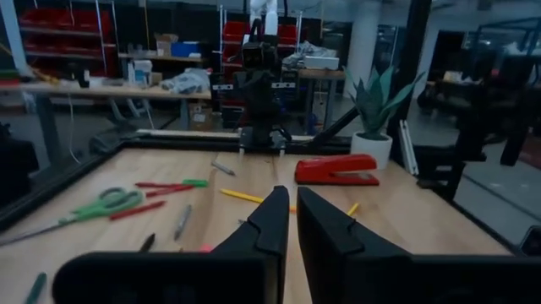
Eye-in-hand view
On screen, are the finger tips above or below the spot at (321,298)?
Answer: Above.
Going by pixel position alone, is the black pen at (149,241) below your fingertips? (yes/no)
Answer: Yes.
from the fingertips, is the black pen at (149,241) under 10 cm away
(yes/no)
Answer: No.
